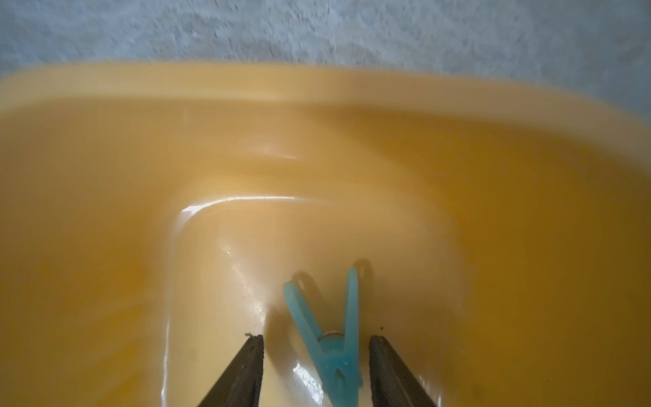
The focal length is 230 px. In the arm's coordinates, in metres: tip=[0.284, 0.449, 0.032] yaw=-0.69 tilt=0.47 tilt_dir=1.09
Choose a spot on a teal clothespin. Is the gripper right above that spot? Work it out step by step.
Teal clothespin: at (334, 352)
Where the gripper would land: (317, 344)
Offset right in the picture: about 0.008 m
Offset up in the picture: about -0.003 m
Picture right, in the arm's axes = (cos(yaw), sin(yaw)) = (cos(-0.69), sin(-0.69)) = (0.771, -0.637)
Picture up, in the arm's axes = (-sin(yaw), cos(yaw)) = (0.637, 0.771)
Move = offset right * picture right + offset up * picture up = 0.008 * (0.771, -0.637) + (-0.003) * (0.637, 0.771) = (0.004, -0.007) m
Target = tip + move = (0.284, 0.449) + (0.004, -0.007) = (0.288, 0.442) m
Length of the move = sqrt(0.004^2 + (-0.007)^2) = 0.008 m
Lined up (within 0.02 m)? 0.008 < 0.02, so yes
